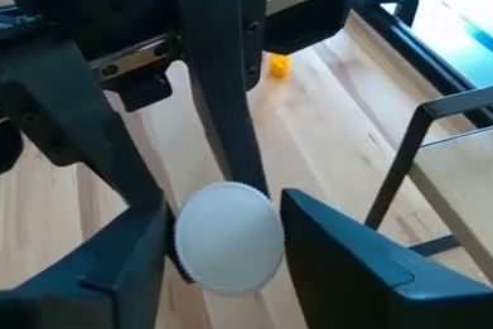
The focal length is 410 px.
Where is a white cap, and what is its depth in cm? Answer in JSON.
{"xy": [228, 231], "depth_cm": 9.6}
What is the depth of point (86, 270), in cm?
6.3
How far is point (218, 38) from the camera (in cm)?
13.5
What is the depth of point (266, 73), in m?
0.495
